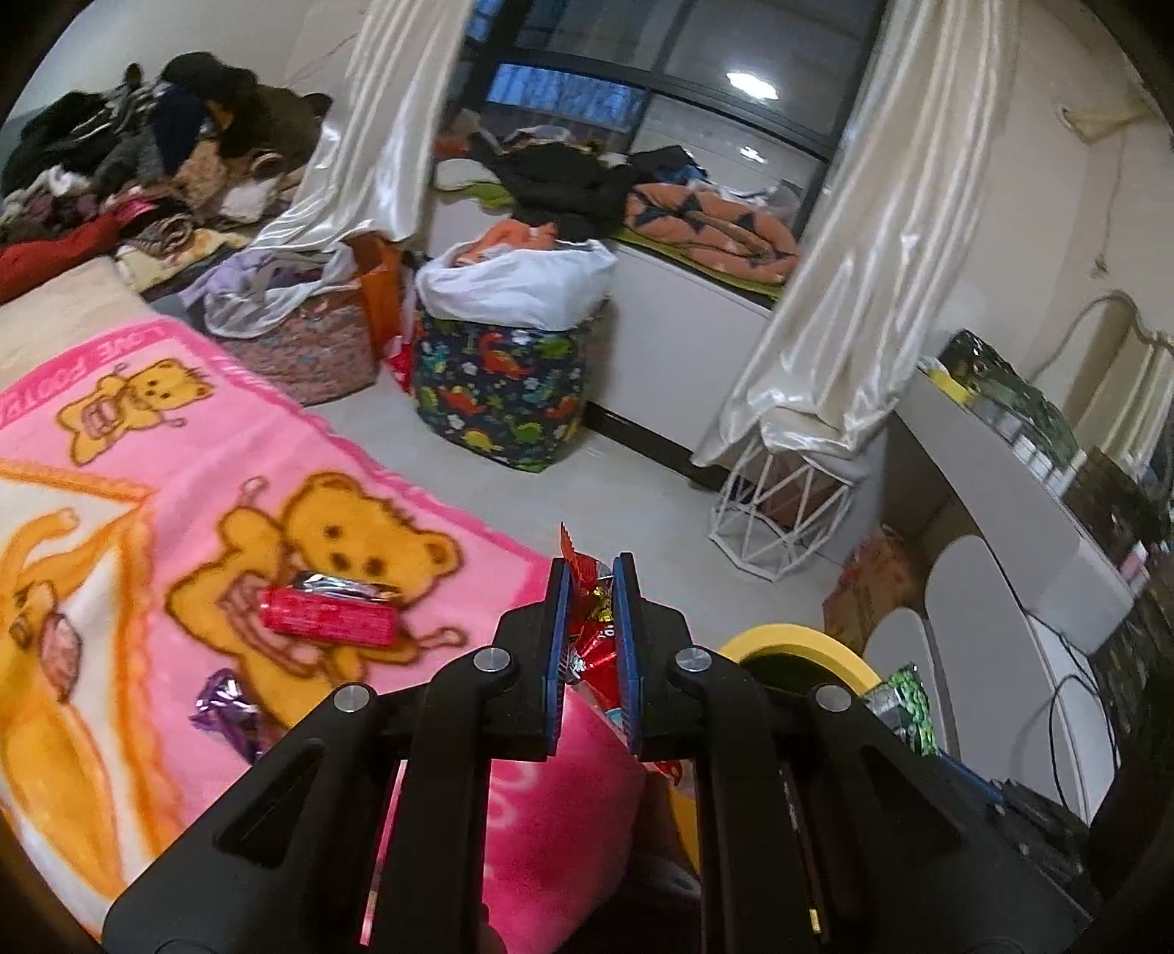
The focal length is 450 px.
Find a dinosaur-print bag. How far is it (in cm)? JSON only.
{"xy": [499, 392], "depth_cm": 111.0}
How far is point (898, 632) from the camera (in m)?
0.680
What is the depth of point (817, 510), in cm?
114.9
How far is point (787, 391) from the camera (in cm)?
118.0
